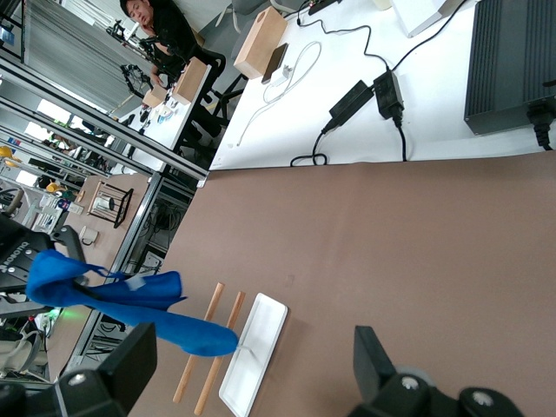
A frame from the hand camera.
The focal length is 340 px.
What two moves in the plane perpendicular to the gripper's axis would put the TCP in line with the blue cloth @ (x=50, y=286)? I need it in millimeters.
left by 211 millimeters; down by 33 millimeters
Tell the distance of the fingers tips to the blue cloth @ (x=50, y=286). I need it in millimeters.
266 millimeters
